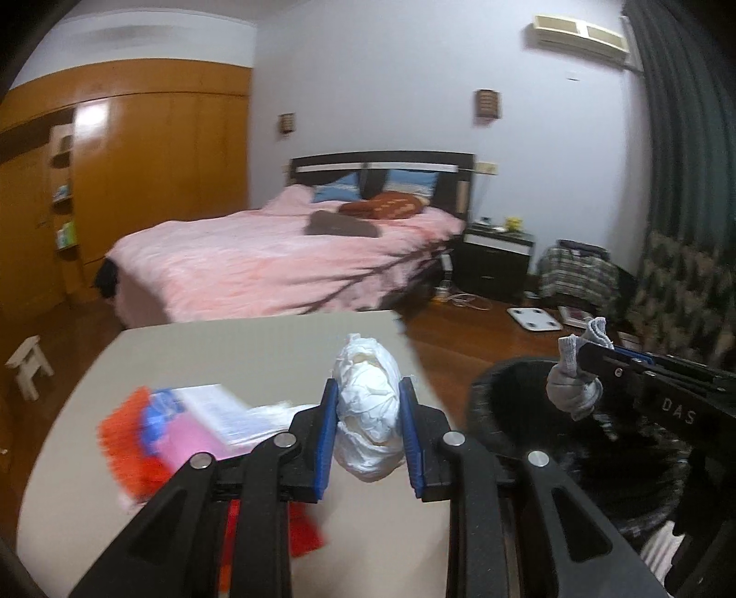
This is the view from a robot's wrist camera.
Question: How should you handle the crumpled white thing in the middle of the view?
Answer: Hold it gently but securely

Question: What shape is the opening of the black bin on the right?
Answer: Round

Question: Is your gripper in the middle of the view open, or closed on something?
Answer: It is closed on a crumpled white object.

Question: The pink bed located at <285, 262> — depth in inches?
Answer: Estimated at 31.5 inches.

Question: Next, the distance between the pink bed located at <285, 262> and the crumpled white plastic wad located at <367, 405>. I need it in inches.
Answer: My estimate is 29.8 inches.

